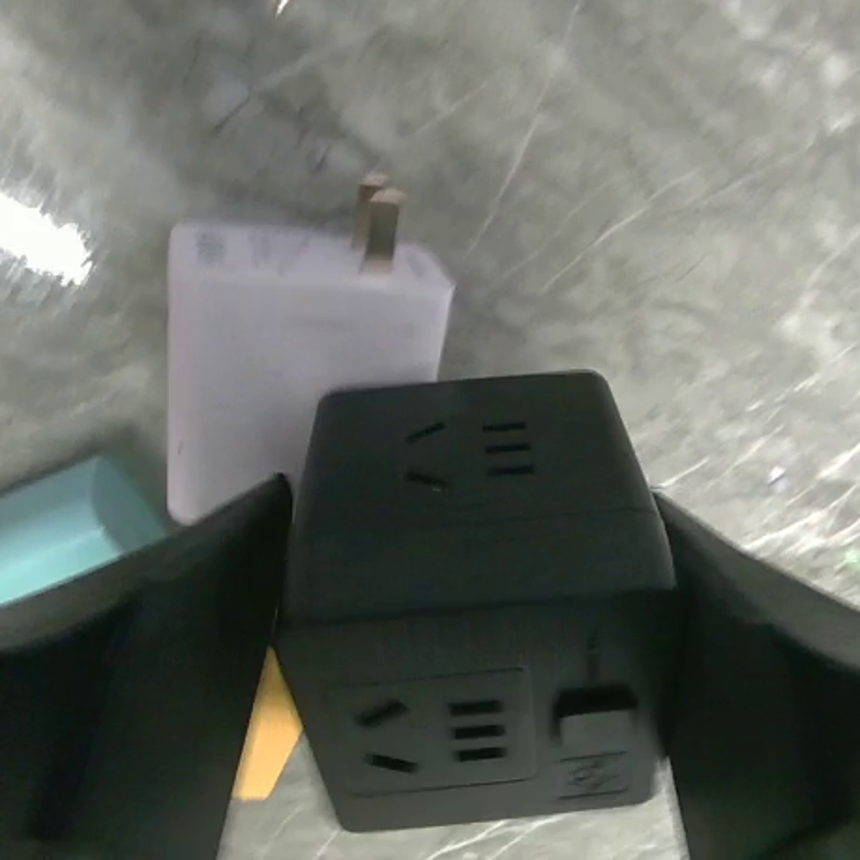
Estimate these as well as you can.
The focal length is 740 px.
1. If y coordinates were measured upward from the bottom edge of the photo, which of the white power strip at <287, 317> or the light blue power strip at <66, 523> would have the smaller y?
the light blue power strip
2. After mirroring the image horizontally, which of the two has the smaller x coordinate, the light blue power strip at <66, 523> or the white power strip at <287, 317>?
the white power strip
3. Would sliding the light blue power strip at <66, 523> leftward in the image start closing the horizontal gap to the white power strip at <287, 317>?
no
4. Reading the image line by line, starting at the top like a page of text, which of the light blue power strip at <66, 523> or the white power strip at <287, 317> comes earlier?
the white power strip
